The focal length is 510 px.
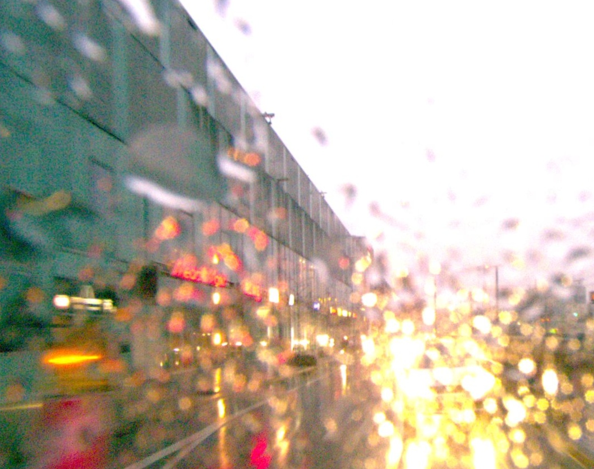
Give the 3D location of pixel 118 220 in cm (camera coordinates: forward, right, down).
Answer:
(2133, -625, -31)

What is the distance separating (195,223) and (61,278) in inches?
398

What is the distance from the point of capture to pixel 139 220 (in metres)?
22.6

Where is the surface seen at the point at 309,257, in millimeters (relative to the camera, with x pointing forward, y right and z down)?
(51506, 1633, 2238)

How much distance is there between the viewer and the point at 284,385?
26984mm

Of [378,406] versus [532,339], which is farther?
[532,339]

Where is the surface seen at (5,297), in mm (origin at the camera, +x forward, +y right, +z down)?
(15612, -7508, 1849)

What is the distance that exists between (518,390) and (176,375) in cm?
1698

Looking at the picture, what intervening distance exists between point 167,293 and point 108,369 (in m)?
4.45

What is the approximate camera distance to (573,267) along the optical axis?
93.7 feet

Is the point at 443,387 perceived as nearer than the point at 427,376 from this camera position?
Yes

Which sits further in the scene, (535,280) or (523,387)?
(535,280)

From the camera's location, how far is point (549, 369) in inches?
339

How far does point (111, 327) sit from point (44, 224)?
4.65 meters

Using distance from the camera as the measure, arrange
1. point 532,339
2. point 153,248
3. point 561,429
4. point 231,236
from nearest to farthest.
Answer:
point 561,429 < point 153,248 < point 231,236 < point 532,339

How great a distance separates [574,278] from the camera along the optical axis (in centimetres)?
2858

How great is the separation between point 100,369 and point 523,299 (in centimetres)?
3971

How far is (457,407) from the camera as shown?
9451 mm

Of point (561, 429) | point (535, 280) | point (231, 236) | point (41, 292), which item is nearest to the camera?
point (561, 429)

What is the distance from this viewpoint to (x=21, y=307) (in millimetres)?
16135

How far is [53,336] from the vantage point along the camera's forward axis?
17.0 meters

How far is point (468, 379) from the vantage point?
32.3 ft

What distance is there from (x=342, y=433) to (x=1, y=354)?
10.4 meters
